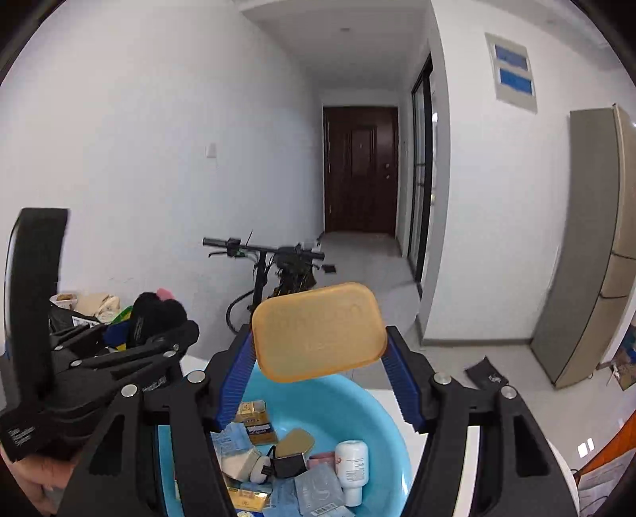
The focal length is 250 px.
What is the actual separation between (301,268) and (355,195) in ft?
7.769

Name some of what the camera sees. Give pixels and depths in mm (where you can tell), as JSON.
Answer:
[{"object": "gold carton", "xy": [256, 424], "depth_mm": 236}, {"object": "black hair tie", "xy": [157, 312]}, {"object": "black charger", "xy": [288, 463], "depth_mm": 198}, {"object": "blue basin", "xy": [382, 422], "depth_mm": 196}, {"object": "orange soap bar", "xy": [318, 332], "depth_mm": 100}, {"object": "white bottle", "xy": [352, 469], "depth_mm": 172}]

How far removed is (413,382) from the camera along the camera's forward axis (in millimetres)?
72

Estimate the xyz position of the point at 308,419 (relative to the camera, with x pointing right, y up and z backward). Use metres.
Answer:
(-0.011, -0.197, -0.272)

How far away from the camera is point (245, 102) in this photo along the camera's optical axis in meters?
1.154

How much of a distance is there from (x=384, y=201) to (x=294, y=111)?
1.899 metres

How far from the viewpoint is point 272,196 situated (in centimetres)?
174.0

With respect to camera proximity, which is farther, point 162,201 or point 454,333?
point 454,333

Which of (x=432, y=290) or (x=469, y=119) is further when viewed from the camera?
(x=432, y=290)

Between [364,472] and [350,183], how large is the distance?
137.64 inches

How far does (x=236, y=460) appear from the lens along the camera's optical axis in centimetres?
19.0

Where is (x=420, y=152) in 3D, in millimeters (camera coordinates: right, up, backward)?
(986, 1098, -2002)

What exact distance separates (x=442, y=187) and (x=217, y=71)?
1.304 meters

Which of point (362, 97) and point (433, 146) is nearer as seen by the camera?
point (433, 146)

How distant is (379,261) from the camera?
2.704m

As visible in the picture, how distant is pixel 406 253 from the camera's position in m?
2.731

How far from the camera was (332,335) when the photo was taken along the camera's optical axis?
0.100m

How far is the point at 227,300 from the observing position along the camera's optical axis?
1.256 metres
